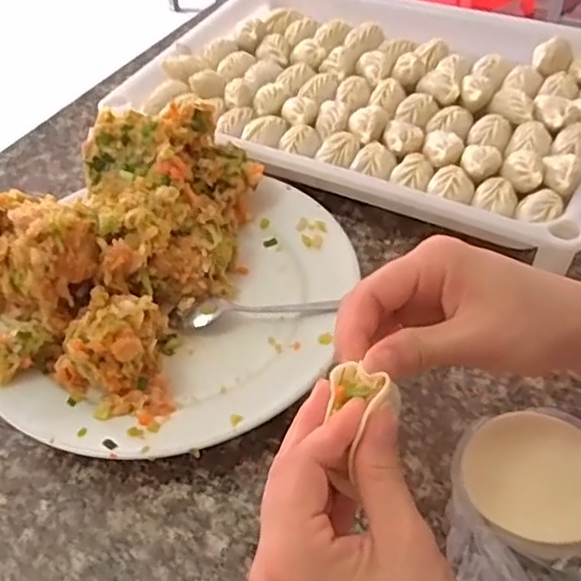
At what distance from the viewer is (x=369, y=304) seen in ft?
0.96

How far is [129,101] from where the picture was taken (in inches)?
21.71

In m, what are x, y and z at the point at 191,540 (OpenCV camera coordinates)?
(-0.052, 0.132, 0.326)

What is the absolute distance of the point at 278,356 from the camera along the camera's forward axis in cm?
39.1

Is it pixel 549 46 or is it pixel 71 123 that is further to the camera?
pixel 71 123

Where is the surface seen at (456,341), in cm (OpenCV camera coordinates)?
(7.1, 2.3, 28.2)

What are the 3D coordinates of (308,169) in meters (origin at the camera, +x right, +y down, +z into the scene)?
(0.012, -0.081, 0.469)

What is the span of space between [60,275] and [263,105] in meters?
0.23

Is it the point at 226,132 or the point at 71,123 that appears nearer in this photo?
the point at 226,132

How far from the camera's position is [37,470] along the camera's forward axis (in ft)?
1.18

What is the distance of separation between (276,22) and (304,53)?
2.79 inches

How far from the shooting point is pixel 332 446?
0.24 meters

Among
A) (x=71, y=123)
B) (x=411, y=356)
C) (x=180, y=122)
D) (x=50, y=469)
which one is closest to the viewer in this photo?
(x=411, y=356)

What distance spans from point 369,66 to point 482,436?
1.118ft

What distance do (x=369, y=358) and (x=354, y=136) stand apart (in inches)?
10.18

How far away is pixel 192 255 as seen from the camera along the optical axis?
16.49 inches

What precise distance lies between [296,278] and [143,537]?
0.20 m

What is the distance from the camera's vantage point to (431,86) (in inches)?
21.06

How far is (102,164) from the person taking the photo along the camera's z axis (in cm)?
43.5

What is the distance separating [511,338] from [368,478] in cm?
9.1

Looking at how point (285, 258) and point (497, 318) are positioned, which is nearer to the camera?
point (497, 318)

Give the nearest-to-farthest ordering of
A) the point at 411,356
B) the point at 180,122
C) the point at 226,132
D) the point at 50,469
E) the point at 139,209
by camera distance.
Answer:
the point at 411,356, the point at 50,469, the point at 139,209, the point at 180,122, the point at 226,132

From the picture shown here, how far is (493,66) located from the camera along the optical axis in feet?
1.78
